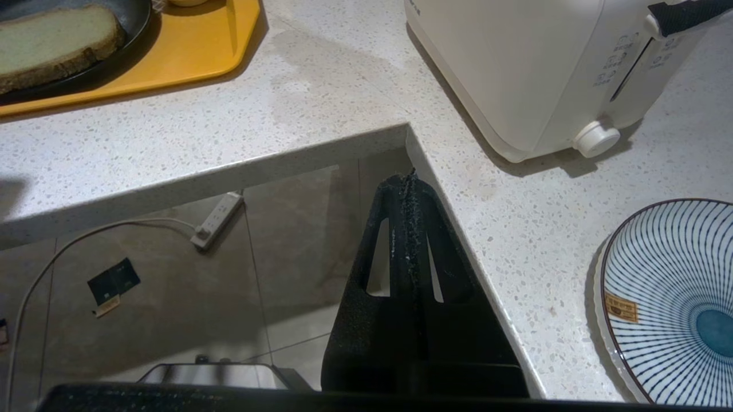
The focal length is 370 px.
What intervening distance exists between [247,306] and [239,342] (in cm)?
10.3

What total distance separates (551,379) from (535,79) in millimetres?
194

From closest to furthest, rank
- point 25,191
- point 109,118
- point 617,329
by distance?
point 617,329, point 25,191, point 109,118

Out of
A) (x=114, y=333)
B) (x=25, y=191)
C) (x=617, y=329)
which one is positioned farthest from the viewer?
(x=114, y=333)

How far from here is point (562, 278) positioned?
0.273m

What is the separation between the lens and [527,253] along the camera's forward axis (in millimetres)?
282

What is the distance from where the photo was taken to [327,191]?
1.338 m

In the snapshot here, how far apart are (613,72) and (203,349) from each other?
114.2 cm

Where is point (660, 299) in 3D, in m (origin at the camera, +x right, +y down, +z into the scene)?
(0.205, 0.063, 0.257)

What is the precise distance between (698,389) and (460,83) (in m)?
0.273

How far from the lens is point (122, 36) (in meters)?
0.362

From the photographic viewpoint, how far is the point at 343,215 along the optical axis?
4.211 feet

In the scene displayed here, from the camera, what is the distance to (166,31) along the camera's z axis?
1.300 ft

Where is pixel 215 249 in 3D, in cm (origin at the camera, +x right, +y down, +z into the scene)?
(-50.1, 13.2, 121.0)

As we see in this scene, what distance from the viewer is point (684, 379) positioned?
23.3cm

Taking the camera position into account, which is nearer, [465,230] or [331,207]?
[465,230]

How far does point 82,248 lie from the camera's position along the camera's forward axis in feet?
3.987

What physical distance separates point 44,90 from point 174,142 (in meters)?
0.133

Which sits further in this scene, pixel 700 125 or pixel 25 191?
pixel 700 125

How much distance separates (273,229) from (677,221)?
1123mm

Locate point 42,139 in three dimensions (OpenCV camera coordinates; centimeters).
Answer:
(-29.1, -6.2, 32.8)

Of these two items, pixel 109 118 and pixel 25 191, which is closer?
pixel 25 191

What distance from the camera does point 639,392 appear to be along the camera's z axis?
0.221 metres
